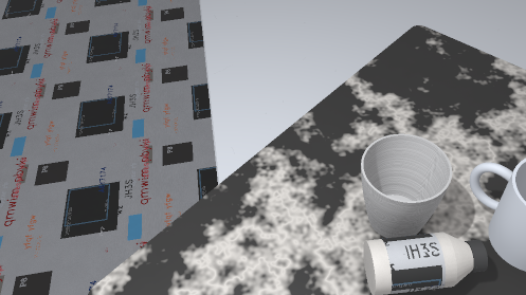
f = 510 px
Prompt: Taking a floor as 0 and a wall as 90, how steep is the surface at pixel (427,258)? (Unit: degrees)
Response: 22

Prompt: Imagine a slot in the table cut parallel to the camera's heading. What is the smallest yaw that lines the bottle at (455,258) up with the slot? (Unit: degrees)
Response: 89

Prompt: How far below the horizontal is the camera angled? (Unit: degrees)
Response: 48

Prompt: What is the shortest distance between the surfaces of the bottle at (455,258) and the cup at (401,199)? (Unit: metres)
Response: 0.01

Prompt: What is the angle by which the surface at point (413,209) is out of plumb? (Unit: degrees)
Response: 5

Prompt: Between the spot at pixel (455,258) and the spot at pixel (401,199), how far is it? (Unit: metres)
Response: 0.12

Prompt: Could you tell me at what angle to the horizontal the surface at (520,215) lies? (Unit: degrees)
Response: 90

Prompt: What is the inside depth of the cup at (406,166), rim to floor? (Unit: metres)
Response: 0.08

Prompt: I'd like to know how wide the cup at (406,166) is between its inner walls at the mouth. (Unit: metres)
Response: 0.08

